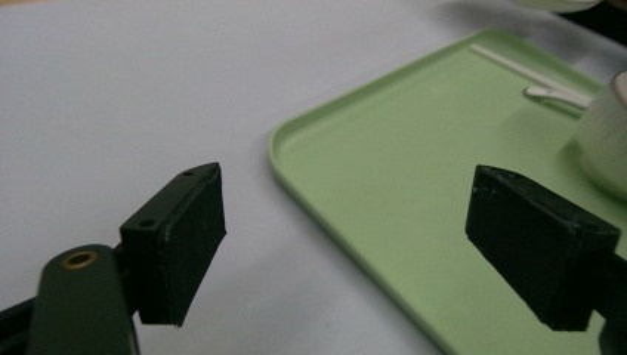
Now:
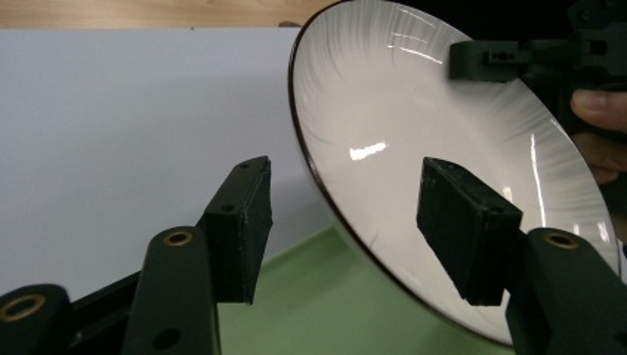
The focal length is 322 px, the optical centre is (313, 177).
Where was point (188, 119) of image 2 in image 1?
[286, 25]
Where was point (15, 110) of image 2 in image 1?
[185, 28]
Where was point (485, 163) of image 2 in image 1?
out of view
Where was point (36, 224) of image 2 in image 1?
[228, 78]
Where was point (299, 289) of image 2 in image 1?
[401, 102]
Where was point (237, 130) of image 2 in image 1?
[320, 29]
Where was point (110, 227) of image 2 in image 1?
[269, 78]
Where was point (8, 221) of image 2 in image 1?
[213, 78]
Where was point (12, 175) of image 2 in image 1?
[202, 58]
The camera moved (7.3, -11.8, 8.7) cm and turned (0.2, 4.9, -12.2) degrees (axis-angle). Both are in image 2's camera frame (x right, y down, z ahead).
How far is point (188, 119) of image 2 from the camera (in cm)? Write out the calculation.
In image 1: (286, 25)
Lens distortion: small
Corrected for the turn = (286, 25) rotated by (-0.2, -4.9, 12.2) degrees = (291, 20)
Disparity in x = 291 - 188 = 103 px
Pixels from centre = 291 - 313 = -22 px
Depth = (focal length * move right - pixels from centre * move ahead) / disparity = (322 * 7.3 - (-22) * 8.7) / 103 = (2350.6 - (-191.4)) / 103 = 2542 / 103 = 24.7 cm
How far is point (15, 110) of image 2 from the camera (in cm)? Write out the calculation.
In image 1: (185, 28)
Lens distortion: small
Corrected for the turn = (185, 28) rotated by (-0.2, -4.9, 12.2) degrees = (188, -3)
Disparity in x = 188 - 15 = 173 px
Pixels from centre = 188 - 313 = -125 px
Depth = (focal length * move right - pixels from centre * move ahead) / disparity = (322 * 7.3 - (-125) * 8.7) / 173 = (2350.6 - (-1087.5)) / 173 = 3438.1 / 173 = 19.9 cm
